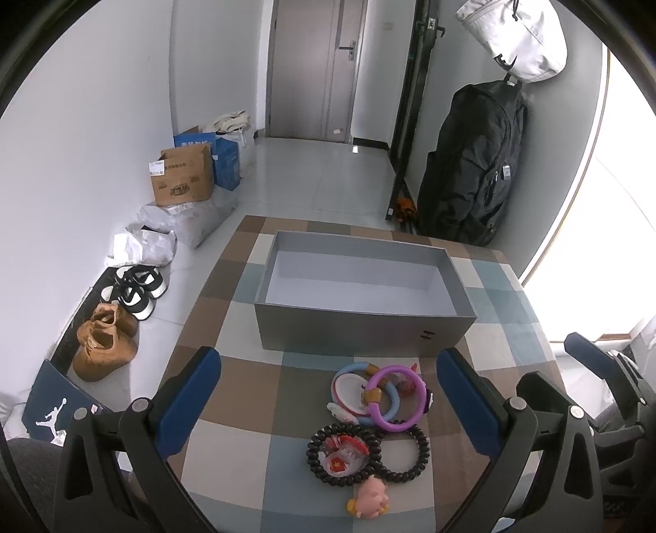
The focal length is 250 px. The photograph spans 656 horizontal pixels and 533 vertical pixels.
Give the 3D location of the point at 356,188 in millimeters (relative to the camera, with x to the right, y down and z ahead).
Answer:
(183, -560, 1480)

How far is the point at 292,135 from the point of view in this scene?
7.365 feet

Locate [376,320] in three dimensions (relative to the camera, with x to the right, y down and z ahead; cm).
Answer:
(3.6, 3.0, 18.4)

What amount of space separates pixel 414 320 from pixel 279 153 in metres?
2.03

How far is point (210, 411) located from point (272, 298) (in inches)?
4.98

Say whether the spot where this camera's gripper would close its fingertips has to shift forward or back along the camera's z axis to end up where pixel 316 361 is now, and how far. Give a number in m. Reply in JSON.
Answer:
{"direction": "forward", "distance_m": 0.086}

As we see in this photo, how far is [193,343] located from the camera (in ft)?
0.69

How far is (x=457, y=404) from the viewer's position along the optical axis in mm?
82

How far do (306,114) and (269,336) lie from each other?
98.75 inches

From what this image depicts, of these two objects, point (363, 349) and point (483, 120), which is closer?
point (363, 349)

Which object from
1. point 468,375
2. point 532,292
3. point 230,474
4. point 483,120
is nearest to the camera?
point 468,375

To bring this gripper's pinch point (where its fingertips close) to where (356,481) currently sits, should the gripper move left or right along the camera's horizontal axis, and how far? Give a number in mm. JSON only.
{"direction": "right", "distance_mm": 21}

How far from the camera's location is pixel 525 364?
21.8 centimetres

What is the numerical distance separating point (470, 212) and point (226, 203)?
3.309 ft

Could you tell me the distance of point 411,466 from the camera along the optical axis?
0.491 feet

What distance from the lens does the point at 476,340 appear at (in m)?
0.24

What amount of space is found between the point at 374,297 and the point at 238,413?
0.598 ft

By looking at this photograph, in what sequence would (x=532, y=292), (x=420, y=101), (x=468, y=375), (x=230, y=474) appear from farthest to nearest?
(x=420, y=101) > (x=532, y=292) > (x=230, y=474) > (x=468, y=375)

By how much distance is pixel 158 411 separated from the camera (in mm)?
57

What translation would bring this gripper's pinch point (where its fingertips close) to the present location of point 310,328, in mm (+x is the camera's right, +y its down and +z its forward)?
(-13, 3, 62)

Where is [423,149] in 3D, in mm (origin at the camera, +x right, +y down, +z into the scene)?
(479, -644, 1070)

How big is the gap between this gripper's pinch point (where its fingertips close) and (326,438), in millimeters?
83

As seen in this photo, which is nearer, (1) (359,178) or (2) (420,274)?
(2) (420,274)

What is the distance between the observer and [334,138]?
2.24 meters

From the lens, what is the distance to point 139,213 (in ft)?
2.82

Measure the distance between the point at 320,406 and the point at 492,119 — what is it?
1.835ft

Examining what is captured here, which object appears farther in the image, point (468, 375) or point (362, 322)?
point (362, 322)
